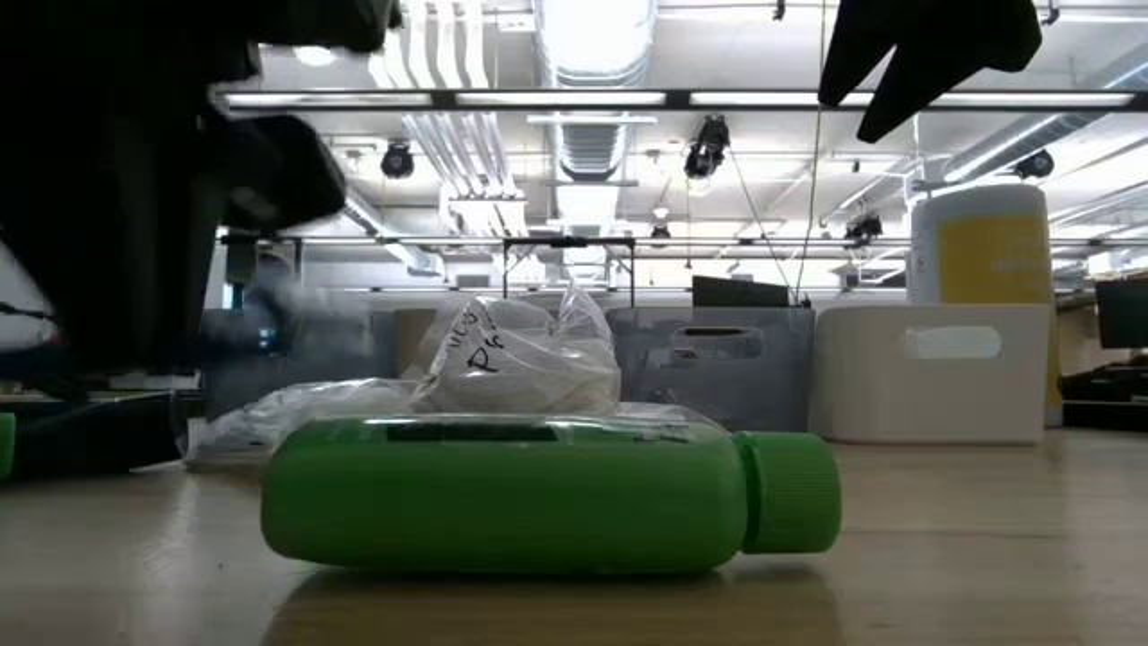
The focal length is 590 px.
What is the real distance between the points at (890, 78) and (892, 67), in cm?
0.7
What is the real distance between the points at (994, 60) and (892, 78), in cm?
4.9
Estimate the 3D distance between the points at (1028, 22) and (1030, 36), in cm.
1.3
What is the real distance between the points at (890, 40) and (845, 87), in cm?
2.6
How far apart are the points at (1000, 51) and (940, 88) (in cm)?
3.4
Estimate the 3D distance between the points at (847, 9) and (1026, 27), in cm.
11.5
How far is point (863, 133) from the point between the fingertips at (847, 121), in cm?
2.7
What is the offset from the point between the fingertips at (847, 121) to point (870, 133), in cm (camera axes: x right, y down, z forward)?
2.1, 0.1, 1.7
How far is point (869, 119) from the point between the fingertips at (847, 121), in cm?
2.9
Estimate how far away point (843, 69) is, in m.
0.28
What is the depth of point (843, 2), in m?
0.28
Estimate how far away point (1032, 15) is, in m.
0.31
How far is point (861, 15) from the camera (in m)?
0.27
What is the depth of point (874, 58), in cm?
27.5
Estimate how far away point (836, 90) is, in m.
0.29
